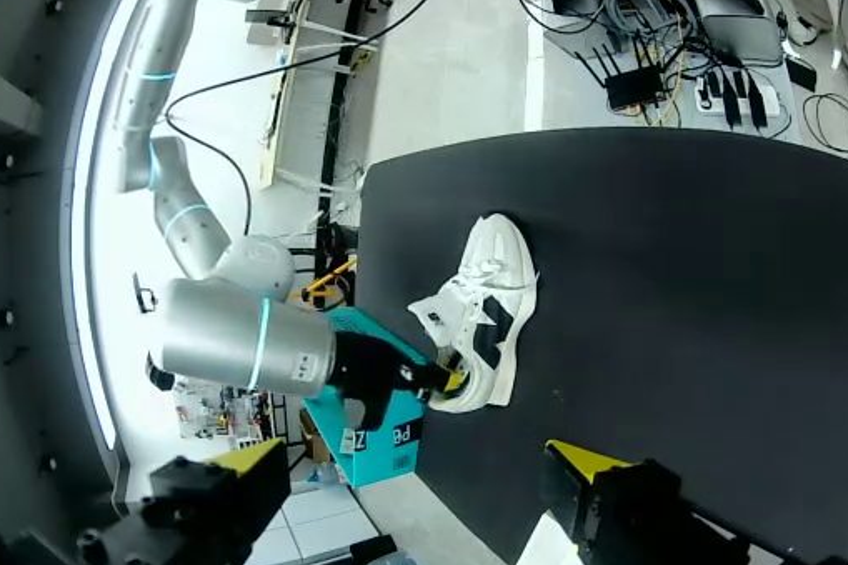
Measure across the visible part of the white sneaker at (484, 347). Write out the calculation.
Actual size ≈ 22.9 cm
Opposite edges: (463, 252), (497, 403)
Size in the image = √((497 − 463)² + (403 − 252)²) = 155 px
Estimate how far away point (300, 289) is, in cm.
337.1
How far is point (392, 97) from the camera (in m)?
2.258
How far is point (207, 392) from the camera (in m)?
3.115
